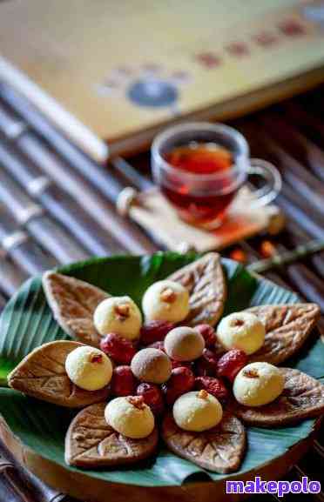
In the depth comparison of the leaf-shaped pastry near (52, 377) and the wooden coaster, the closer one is the leaf-shaped pastry.
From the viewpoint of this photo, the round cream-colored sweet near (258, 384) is 76.0 cm away.
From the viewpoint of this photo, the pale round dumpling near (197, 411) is 74.2 cm away.
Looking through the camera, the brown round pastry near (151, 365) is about 76.2 cm away.
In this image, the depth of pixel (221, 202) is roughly 98.3 cm.
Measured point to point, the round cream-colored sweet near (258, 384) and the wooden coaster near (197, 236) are 23.9 cm apart.
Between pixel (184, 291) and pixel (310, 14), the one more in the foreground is pixel (184, 291).
